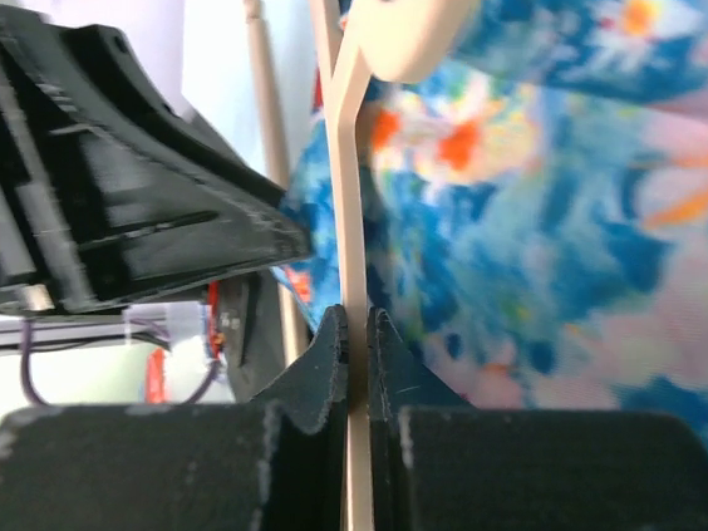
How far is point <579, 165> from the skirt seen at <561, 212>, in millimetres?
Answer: 9 millimetres
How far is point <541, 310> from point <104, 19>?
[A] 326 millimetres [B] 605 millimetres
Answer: [B]
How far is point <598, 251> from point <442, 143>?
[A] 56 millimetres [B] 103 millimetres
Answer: [A]
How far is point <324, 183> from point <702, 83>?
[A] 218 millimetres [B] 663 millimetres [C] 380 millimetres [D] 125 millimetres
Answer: [D]
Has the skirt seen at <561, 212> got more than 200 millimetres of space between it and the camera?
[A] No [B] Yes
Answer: [A]
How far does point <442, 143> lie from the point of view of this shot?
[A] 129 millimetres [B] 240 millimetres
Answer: [A]
